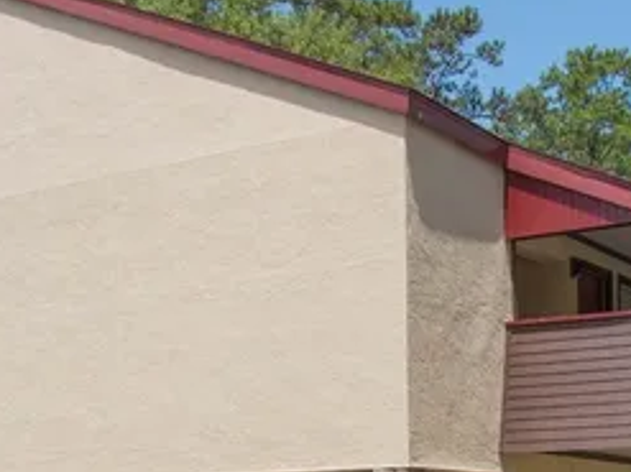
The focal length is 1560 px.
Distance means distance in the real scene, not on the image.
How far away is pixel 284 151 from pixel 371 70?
87.5 feet

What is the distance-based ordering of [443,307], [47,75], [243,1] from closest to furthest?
[443,307] < [47,75] < [243,1]

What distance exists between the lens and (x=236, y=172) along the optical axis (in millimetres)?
19231

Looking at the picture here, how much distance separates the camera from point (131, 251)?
20.1m

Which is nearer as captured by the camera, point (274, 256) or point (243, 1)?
point (274, 256)

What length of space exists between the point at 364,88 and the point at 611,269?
22.2ft

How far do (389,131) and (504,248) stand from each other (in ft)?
8.96

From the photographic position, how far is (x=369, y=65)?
47580mm

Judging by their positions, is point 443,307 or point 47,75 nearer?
point 443,307

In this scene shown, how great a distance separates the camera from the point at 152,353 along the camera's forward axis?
19.7 meters

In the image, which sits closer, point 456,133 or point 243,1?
point 456,133

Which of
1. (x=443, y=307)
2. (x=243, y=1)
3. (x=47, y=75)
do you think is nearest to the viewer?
(x=443, y=307)

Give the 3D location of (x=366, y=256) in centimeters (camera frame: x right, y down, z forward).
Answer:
(58, 23, 1785)

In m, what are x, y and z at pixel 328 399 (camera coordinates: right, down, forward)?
(0.15, 1.89, 18.02)

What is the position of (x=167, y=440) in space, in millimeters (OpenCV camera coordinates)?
(-1843, 2544, 19437)

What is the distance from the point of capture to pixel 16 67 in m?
21.8

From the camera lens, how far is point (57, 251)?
21.0m

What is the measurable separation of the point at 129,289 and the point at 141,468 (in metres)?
2.29

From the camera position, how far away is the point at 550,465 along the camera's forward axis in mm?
20401

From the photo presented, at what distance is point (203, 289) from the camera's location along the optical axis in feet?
63.5

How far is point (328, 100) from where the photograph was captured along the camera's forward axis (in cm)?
1851

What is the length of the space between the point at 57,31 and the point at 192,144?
3.04 m

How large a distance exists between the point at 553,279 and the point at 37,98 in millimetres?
7668
